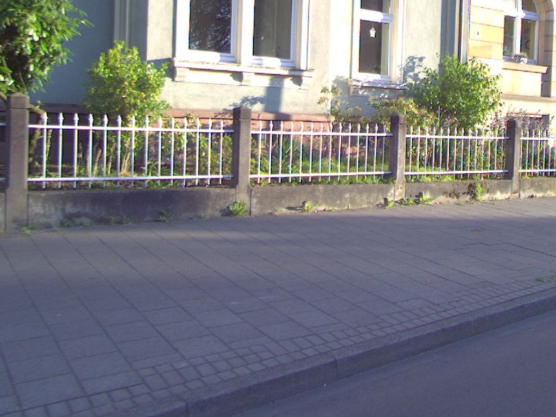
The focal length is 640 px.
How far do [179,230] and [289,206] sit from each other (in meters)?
1.95

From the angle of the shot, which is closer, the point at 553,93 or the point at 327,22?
the point at 327,22

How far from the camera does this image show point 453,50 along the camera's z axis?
14557 mm

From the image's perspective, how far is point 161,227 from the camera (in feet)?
23.7

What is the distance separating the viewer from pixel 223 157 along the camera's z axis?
8680 mm

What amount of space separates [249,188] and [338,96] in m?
5.58

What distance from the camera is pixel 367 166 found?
991 centimetres

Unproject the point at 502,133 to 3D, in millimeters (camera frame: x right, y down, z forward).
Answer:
(4351, -1382, 12044)

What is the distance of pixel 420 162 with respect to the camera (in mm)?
10396

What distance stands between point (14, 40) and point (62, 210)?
1.82 meters

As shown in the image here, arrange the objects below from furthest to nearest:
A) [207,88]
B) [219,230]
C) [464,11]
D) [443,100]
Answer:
[464,11]
[443,100]
[207,88]
[219,230]

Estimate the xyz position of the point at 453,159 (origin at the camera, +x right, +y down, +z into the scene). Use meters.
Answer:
(2.99, -0.79, 10.72)

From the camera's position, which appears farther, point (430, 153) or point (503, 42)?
point (503, 42)

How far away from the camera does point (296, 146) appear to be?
412 inches

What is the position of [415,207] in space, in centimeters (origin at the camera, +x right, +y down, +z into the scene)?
(199, -1, 915)

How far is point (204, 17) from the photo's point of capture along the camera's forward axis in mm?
17720

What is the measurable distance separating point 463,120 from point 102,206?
8.69 meters

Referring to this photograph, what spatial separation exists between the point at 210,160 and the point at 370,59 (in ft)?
34.1

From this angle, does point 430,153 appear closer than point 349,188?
No

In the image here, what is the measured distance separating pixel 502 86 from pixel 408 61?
309cm

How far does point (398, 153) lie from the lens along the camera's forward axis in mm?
9488

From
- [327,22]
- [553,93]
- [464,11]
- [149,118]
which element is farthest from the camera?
[553,93]

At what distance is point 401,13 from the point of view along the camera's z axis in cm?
1380
